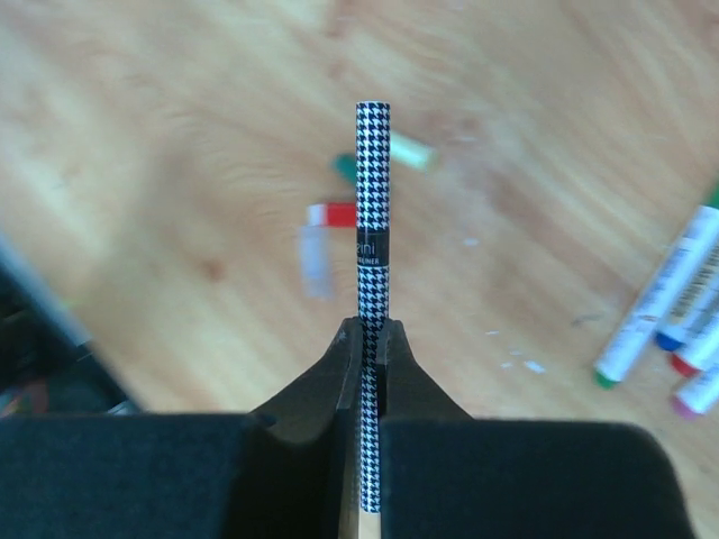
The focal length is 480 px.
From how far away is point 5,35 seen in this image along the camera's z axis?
1.145 ft

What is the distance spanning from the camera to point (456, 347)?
0.251 m

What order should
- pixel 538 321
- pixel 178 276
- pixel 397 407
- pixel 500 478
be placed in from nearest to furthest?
pixel 500 478, pixel 397 407, pixel 538 321, pixel 178 276

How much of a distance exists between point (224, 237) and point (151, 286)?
0.224 ft

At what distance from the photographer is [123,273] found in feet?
1.099

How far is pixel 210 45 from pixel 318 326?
175 mm

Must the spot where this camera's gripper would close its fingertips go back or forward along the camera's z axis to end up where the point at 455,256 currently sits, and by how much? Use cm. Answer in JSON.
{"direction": "forward", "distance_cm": 9.6}

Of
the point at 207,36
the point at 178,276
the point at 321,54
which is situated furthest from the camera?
the point at 178,276

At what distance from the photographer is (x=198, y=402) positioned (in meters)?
0.324

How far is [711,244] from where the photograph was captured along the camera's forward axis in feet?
0.628

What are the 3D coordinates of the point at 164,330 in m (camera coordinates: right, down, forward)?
(-0.127, 0.040, 0.327)

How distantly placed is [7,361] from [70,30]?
0.740ft

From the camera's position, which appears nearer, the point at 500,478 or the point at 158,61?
the point at 500,478

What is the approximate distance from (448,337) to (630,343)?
0.087 meters

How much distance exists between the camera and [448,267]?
24.7 cm

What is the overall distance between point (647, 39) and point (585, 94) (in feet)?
0.107

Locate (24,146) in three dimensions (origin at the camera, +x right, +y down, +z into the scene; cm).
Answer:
(-23.6, -8.7, 35.6)

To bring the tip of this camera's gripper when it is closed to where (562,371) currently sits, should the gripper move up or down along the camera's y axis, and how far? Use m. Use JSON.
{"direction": "down", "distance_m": 0.032}

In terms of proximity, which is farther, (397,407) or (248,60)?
(248,60)

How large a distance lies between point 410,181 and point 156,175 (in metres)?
0.167

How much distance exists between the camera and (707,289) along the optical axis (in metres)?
0.193

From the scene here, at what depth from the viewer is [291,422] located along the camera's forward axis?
0.237 feet

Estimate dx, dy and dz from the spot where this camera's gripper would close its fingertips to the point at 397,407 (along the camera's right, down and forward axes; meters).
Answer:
(0.001, 0.004, -0.069)

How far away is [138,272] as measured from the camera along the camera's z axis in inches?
12.96

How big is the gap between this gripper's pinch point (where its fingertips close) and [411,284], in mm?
110

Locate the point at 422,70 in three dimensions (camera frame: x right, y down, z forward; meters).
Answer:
(0.032, -0.100, 0.239)

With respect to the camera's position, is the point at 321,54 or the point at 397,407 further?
the point at 321,54
